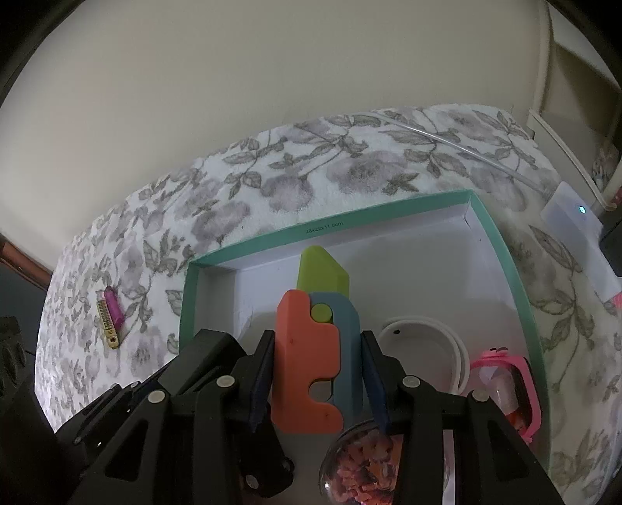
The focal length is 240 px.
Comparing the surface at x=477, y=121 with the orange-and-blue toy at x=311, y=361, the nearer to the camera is the orange-and-blue toy at x=311, y=361.
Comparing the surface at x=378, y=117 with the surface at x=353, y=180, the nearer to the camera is the surface at x=353, y=180.
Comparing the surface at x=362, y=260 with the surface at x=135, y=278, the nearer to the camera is the surface at x=362, y=260.
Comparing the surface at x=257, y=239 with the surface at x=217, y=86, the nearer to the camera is the surface at x=257, y=239.
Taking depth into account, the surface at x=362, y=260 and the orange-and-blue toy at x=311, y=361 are 91 mm apart.
